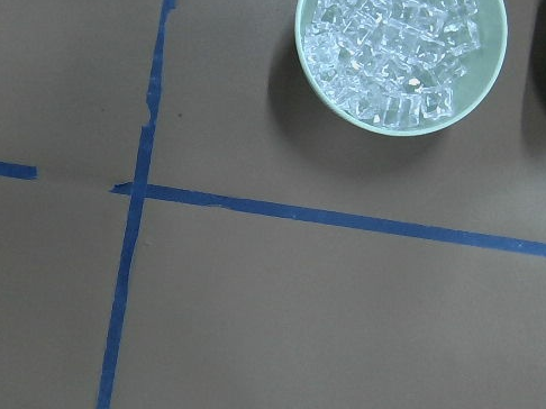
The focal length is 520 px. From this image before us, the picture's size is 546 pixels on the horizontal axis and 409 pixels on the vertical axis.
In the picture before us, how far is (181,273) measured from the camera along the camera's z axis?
0.371m

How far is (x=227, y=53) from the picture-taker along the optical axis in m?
0.369

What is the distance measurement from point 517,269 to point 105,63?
337 millimetres

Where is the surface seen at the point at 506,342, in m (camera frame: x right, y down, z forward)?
(0.172, 0.102, 0.397)

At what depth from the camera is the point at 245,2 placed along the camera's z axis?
370mm

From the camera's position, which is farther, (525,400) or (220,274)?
(525,400)

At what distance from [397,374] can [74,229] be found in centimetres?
25.5

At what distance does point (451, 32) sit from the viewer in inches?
13.69

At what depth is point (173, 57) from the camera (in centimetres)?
36.6

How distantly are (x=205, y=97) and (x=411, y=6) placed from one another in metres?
0.154

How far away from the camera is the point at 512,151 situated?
0.394 metres

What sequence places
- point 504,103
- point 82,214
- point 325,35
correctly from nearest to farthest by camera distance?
point 325,35, point 82,214, point 504,103

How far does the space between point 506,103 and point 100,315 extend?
33.4 cm

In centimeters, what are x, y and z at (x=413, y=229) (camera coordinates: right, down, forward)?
(10.3, 1.8, 38.8)

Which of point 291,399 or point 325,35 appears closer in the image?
point 325,35

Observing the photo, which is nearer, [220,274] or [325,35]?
[325,35]

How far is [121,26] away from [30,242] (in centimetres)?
16.6

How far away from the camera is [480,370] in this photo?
0.396 metres

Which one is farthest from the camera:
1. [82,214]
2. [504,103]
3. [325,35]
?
[504,103]

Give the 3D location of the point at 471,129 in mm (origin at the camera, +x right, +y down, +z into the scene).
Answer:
(146, -55, 390)

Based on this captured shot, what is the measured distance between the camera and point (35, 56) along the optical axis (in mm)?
355

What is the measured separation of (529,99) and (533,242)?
0.106 metres

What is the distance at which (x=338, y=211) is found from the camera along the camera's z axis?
382mm
